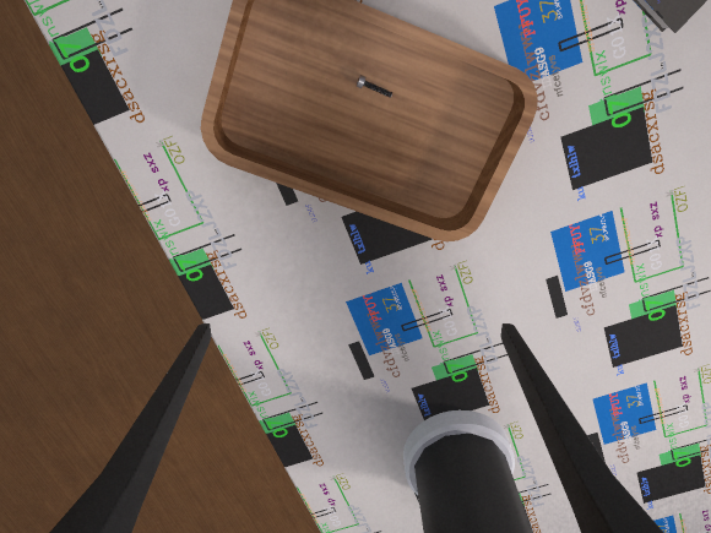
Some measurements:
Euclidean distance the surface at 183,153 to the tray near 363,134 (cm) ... 11.9
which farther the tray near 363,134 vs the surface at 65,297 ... surface at 65,297
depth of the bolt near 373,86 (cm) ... 36.5
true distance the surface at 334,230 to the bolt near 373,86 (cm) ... 10.2
